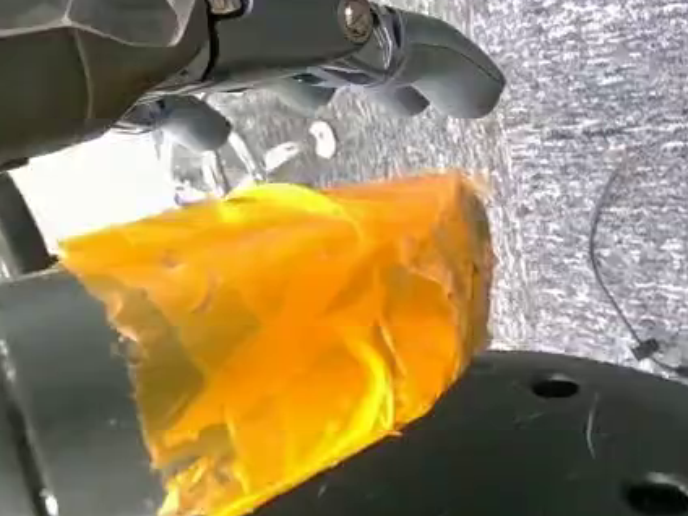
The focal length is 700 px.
The depth of the surface at (508, 515) is 10cm.
The depth of the surface at (387, 455) is 12cm.
The depth of the surface at (533, 458) is 11cm.
The depth of the surface at (438, 430) is 12cm.
The depth of the surface at (573, 65) is 61cm.
The depth of the surface at (520, 153) is 67cm.
Measured from the camera, the surface at (575, 174) is 64cm away.
